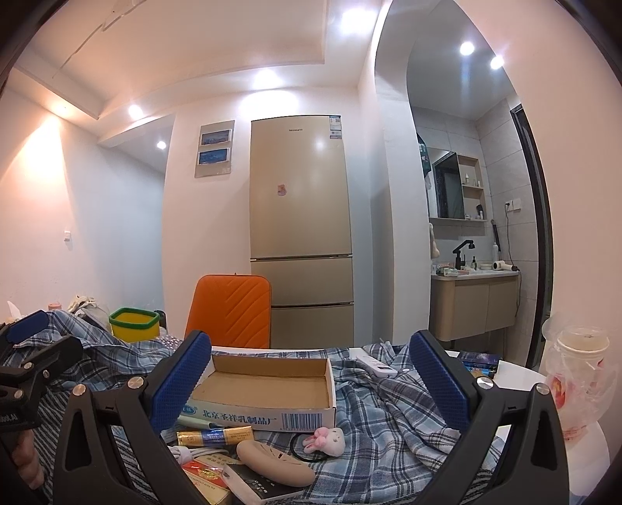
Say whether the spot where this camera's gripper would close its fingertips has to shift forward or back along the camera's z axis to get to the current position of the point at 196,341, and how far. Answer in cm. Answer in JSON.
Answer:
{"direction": "back", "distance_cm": 3.4}

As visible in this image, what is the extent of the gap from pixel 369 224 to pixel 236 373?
4.960 ft

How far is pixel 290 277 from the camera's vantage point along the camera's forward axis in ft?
3.95

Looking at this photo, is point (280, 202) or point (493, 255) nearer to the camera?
point (280, 202)

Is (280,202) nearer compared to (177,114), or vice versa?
(280,202)

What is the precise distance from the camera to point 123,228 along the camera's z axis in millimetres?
2435

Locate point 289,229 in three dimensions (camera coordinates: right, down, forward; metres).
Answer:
(-0.109, -0.164, 1.201)

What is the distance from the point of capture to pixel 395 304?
4.210 feet

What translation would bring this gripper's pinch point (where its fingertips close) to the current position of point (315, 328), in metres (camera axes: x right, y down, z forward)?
(0.022, 0.306, 1.075)

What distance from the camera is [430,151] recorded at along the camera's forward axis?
1.68 metres

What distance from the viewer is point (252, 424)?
24.7cm

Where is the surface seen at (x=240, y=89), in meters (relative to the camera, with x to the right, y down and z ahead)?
(-0.631, -1.540, 1.647)

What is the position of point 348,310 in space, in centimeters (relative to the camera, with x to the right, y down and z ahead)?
(19.3, 25.0, 120.6)

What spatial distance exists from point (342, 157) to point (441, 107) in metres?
1.43

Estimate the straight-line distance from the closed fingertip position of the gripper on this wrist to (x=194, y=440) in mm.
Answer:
195

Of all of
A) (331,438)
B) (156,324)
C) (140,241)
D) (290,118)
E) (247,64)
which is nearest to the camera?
(331,438)

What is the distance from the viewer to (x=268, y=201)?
1198 millimetres

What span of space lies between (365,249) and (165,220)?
1634mm

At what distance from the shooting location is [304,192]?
3.935ft

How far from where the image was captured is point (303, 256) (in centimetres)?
120.3

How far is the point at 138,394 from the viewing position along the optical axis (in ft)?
0.18

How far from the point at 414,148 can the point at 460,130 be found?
1.06 meters

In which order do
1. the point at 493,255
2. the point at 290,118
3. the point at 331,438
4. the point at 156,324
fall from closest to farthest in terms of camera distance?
the point at 331,438 < the point at 156,324 < the point at 290,118 < the point at 493,255

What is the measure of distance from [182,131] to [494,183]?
2.88m

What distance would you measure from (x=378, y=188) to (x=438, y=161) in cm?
73.2

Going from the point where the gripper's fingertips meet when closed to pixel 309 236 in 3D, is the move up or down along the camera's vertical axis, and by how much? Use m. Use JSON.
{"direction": "up", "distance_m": 0.166}
